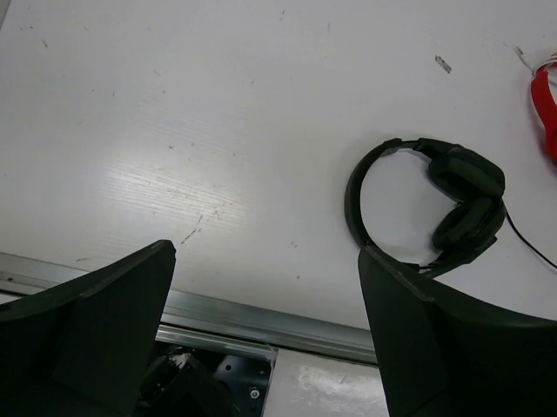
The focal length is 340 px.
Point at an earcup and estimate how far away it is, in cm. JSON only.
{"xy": [468, 177], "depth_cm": 40.7}
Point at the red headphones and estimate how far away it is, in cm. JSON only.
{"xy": [544, 103], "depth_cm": 47.7}
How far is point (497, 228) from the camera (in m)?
0.404
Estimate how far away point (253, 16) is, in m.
0.439
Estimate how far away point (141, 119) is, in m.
0.403
